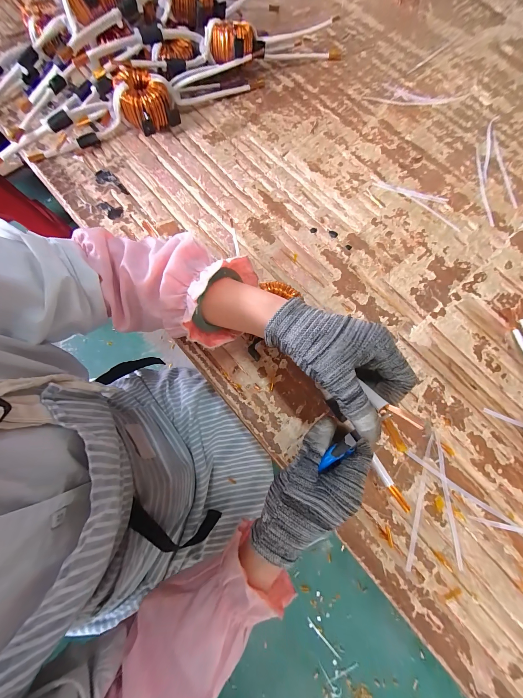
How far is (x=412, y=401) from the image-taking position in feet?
1.064

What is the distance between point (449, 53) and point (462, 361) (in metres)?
0.574

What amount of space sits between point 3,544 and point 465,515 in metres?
0.423

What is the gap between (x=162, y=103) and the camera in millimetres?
391

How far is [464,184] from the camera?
401mm

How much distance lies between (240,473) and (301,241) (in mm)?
399

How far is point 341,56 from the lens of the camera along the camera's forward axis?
0.463 metres

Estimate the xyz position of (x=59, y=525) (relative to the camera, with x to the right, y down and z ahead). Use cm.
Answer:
(-14.9, 13.0, 18.6)

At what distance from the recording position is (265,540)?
207 mm

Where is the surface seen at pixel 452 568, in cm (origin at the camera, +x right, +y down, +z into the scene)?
(21.3, 24.4, 28.1)

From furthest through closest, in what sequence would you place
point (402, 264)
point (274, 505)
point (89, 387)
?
point (402, 264)
point (89, 387)
point (274, 505)

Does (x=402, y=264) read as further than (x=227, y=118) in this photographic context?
No

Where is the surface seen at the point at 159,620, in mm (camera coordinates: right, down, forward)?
(-89, 237, 220)

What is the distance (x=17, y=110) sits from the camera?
416 millimetres

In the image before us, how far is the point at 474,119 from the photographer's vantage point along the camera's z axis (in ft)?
1.407

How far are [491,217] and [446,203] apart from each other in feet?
0.231

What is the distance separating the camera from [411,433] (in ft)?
1.030

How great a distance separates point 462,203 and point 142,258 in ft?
1.557

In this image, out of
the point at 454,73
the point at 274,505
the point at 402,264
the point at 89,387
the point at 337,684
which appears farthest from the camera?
the point at 337,684

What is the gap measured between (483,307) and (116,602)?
2.116 ft

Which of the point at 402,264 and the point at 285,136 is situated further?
the point at 285,136

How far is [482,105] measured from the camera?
1.435ft

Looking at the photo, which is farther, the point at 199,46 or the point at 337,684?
the point at 337,684
